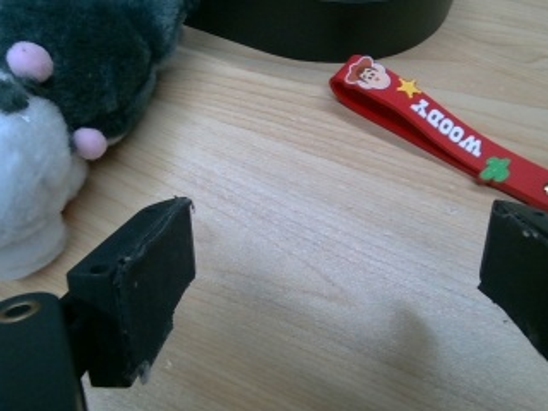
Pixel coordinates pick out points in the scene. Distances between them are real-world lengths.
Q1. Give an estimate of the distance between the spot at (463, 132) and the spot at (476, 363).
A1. Looks like 86 millimeters.

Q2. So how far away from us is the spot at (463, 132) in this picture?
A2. Around 142 millimeters.

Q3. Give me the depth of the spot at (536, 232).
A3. 73 millimeters or so.

